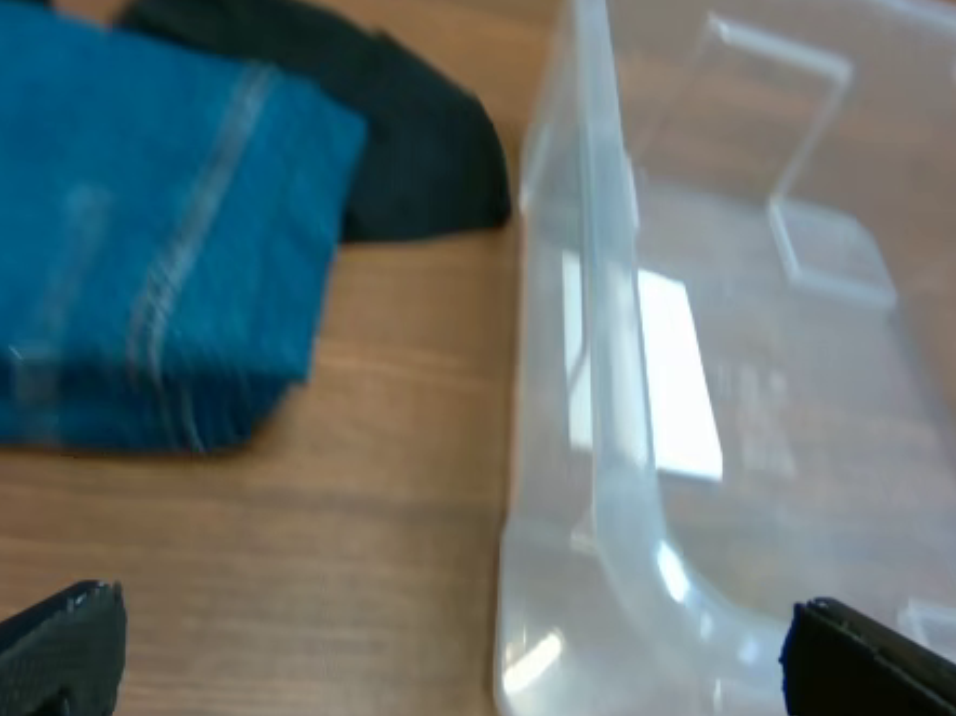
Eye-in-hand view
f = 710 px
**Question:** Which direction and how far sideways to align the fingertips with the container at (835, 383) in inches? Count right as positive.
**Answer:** +7.8

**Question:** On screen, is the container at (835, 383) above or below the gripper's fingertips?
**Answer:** above

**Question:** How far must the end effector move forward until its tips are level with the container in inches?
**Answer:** 10.2

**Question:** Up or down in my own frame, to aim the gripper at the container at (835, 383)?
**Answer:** down

